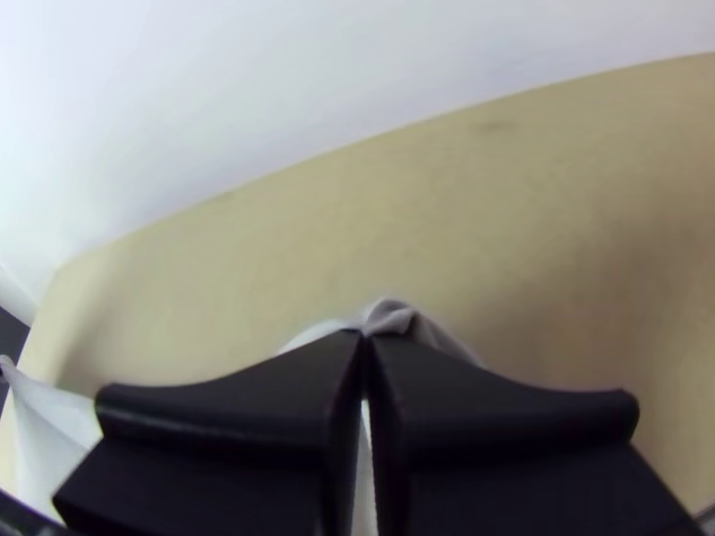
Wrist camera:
- At what distance from the camera does the surface at x=315, y=12 appear?
(A) 48 cm
(B) 28 cm
- B
- At what distance from the camera does the surface at x=583, y=15 appear?
(A) 50 cm
(B) 25 cm
(C) 6 cm
(D) 13 cm
- B
- At what distance from the camera does the surface at x=275, y=34 appear?
(A) 12 cm
(B) 19 cm
(C) 48 cm
(D) 30 cm
- D
- At what distance from the camera does the surface at x=639, y=257 appear?
(A) 17 cm
(B) 11 cm
- A
